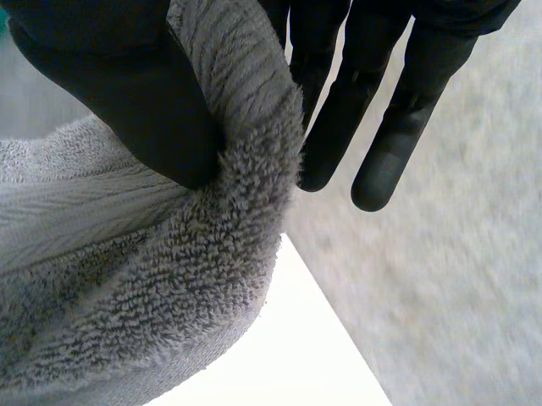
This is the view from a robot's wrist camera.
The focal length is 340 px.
What depth would a depth sensor at the camera report for point (386, 255) (cm)? Answer: 68.3 cm
Need depth of point (336, 306) from the camera. Answer in cm. Answer: 74.0 cm
Give me the depth of point (369, 306). Answer in cm. Answer: 70.4 cm
How far away does point (317, 362) sit from the point where this was shot (cm)? Answer: 57.8 cm
Estimate the camera's range to point (527, 167). Answer in cm. Answer: 56.5 cm
Compute the depth of point (302, 249) in camera coordinates. Answer in cm. Answer: 77.5 cm
